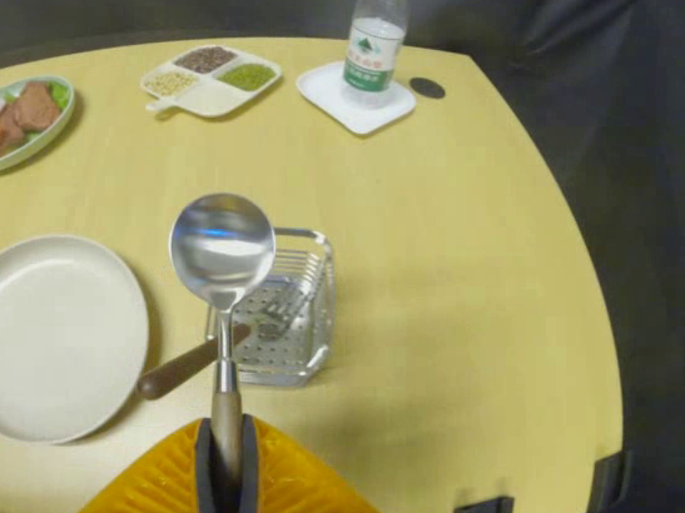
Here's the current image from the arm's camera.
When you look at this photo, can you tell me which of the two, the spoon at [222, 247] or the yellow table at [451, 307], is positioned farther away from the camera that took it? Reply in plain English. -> Between the spoon at [222, 247] and the yellow table at [451, 307], the greater distance from the camera belongs to the yellow table.
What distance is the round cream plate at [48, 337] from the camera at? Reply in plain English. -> Measured from the camera, the round cream plate at [48, 337] is 0.284m away.
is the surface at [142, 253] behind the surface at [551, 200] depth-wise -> No.
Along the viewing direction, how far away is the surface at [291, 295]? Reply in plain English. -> The camera sees the surface at [291, 295] at a depth of 0.339m.
